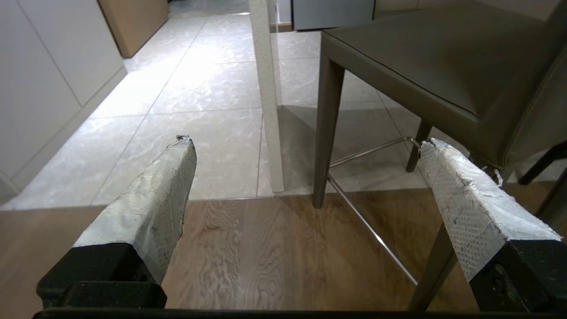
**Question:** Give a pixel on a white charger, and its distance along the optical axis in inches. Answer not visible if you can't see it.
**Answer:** not visible

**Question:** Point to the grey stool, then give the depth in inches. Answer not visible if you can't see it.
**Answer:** [425, 62], 17.3 inches

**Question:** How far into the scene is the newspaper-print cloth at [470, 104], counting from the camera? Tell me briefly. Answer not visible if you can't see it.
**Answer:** not visible

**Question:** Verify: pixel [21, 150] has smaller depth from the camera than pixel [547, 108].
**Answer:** nope

